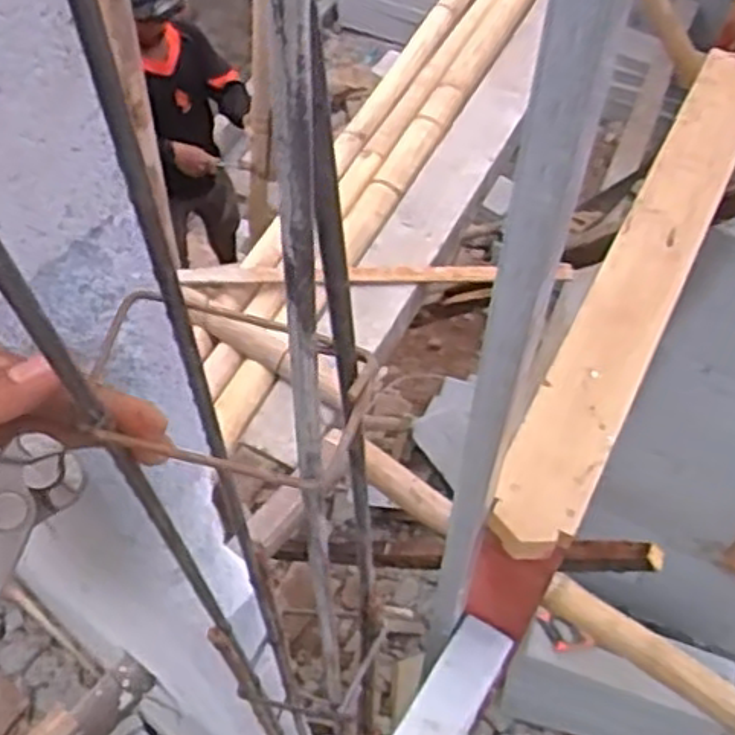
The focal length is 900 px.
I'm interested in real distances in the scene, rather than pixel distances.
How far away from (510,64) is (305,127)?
167.4cm

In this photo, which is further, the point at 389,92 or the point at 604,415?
the point at 389,92

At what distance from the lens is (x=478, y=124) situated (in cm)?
167.3

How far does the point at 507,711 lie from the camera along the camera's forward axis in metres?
2.702

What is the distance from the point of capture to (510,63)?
1.738m

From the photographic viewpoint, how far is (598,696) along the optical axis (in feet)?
8.081

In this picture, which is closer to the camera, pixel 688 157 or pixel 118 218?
pixel 118 218

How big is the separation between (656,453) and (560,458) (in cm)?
125.2

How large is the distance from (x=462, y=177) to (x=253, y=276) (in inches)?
16.16

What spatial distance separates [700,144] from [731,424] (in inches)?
34.94

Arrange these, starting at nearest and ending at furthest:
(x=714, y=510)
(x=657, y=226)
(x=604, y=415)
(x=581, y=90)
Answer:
(x=581, y=90) < (x=604, y=415) < (x=657, y=226) < (x=714, y=510)

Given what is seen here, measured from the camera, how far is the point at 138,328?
373mm

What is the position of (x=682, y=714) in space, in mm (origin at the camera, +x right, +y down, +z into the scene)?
(845, 931, 2398)

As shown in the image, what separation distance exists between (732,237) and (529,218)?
116.9 cm

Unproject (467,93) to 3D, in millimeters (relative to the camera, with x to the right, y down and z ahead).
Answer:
(193, -528, 1747)

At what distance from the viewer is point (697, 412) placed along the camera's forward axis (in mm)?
2001

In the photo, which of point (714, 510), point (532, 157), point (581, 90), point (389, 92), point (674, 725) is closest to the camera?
point (581, 90)

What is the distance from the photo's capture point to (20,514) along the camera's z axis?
29.3cm

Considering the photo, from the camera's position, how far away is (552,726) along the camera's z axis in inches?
106.77

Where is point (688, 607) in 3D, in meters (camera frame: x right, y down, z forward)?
(0.916, 0.685, 2.553)

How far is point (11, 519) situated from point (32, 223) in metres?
0.096

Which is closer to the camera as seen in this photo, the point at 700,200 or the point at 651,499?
the point at 700,200

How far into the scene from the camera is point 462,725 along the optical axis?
1.177m
